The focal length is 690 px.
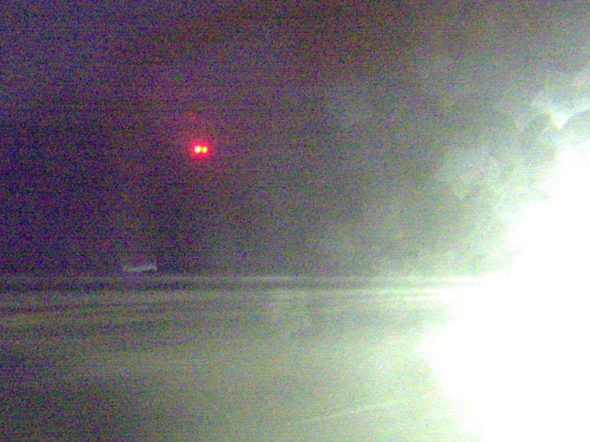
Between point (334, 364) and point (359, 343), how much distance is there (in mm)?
3450

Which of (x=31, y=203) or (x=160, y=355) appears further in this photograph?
(x=31, y=203)

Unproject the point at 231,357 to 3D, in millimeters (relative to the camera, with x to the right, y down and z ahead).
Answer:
(-1003, 2077, 10742)

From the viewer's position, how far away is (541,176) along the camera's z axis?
2125 inches

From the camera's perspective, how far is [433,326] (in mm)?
17729

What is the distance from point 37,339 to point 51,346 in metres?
1.02

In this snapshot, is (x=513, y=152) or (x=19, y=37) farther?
(x=513, y=152)

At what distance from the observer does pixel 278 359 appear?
10699 mm

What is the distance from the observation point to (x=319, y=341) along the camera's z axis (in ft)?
44.5

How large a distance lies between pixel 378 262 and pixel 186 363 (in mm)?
26704

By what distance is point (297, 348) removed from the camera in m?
12.2

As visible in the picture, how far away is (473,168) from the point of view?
4799cm

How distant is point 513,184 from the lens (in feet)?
171

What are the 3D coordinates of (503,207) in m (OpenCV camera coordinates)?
(13.57, -0.78, 47.29)

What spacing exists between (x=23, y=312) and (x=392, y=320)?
10.0 m

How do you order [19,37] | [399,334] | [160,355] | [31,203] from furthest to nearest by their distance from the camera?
[31,203] → [399,334] → [160,355] → [19,37]

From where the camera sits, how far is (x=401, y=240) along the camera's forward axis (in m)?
35.7

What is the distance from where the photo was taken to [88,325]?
636 inches

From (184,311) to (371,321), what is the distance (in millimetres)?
5166

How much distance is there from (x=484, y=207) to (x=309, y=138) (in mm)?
16433

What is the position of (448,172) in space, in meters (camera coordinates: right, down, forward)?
(9.49, -2.91, 44.80)

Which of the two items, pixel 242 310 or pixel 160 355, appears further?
pixel 242 310

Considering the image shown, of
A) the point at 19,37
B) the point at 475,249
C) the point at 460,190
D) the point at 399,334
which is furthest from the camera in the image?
the point at 460,190
